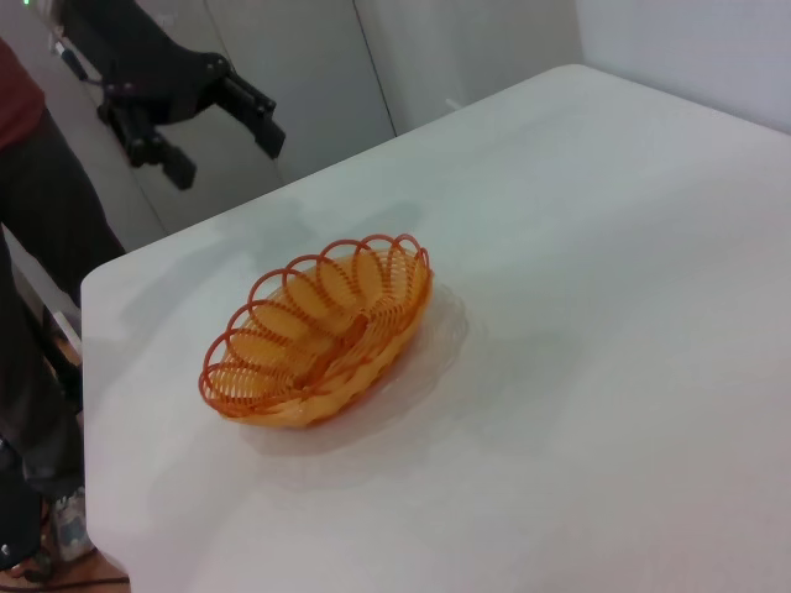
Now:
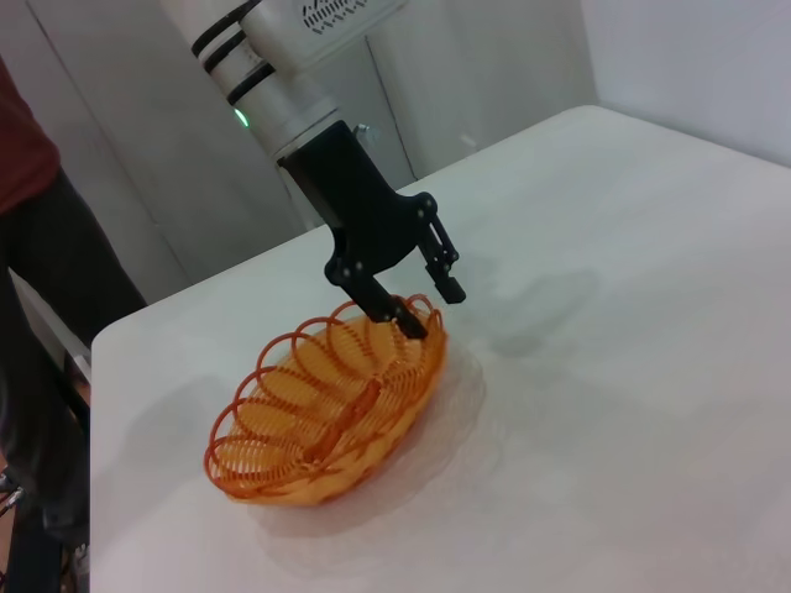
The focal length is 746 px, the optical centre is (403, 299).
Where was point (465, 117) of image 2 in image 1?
[449, 79]
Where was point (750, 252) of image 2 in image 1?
[721, 201]
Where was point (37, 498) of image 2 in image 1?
[19, 447]
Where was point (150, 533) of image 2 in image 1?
[145, 454]
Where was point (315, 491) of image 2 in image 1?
[306, 411]
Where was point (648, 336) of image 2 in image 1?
[622, 277]
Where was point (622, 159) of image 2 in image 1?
[603, 115]
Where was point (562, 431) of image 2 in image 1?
[539, 362]
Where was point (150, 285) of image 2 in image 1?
[130, 242]
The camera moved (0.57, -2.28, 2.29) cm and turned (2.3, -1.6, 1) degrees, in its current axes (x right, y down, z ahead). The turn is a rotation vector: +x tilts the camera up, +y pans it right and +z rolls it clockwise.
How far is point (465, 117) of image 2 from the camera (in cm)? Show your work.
In image 1: (449, 79)
Lens distortion: small
With the camera's turn undone = (449, 79) rotated by (-2.3, 1.6, -1) degrees = (466, 110)
Parallax in y = 110 - 117 = -7 px, too small to triangulate
Depth by eye ≈ 172.2 cm
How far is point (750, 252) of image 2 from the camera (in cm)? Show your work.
In image 1: (721, 201)
Lens distortion: small
With the camera's turn undone = (721, 201) rotated by (-2.3, 1.6, -1) degrees = (743, 225)
Parallax in y = 225 - 252 = -27 px
Pixels from centre = 225 - 299 = -74 px
Depth = (focal length × move down - pixels from centre × move ahead) / parallax = (746 × (-2.28) - (-74) × 2.29) / (-27) = (-1700.88 - (-169.46)) / (-27) = -1531.42 / (-27) = 56.7 cm
